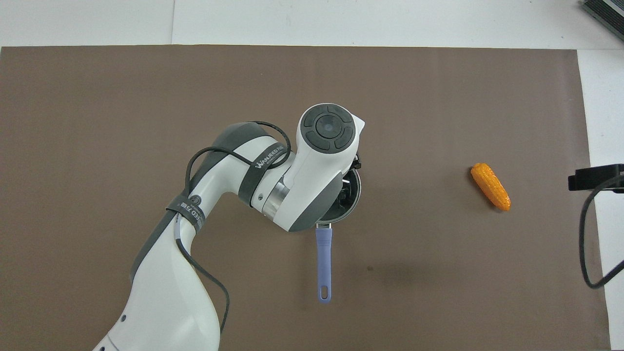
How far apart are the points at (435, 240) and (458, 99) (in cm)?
38.6
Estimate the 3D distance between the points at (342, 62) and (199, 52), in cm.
39.9
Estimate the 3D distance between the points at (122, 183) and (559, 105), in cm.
118.9
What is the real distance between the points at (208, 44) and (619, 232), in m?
1.198
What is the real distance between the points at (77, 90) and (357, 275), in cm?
89.6
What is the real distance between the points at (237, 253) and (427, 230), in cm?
49.4
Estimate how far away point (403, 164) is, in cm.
88.8
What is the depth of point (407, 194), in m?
0.878
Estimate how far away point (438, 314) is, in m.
0.839
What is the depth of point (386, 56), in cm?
92.8
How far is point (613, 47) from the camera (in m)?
0.935
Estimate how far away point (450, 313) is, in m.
0.836
